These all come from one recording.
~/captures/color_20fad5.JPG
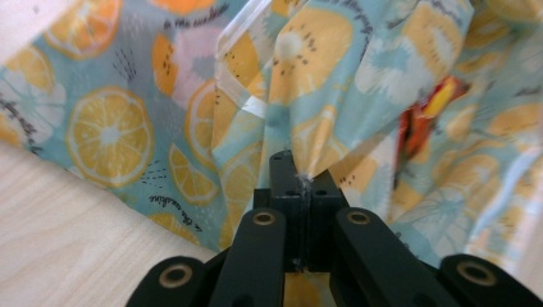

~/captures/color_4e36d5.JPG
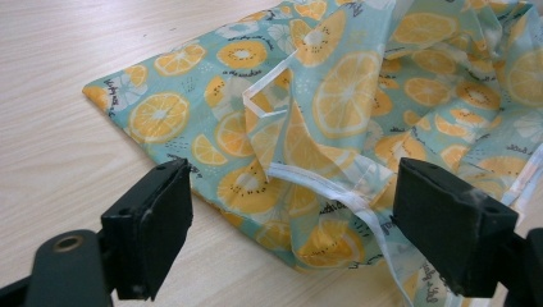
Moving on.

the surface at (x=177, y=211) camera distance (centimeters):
8.5
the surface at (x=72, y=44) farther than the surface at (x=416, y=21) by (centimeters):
5.5
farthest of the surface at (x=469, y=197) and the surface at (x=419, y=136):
surface at (x=419, y=136)
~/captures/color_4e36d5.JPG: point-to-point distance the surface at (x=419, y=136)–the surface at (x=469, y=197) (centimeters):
19.9
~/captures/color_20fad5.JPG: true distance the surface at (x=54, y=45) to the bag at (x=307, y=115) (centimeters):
15.5
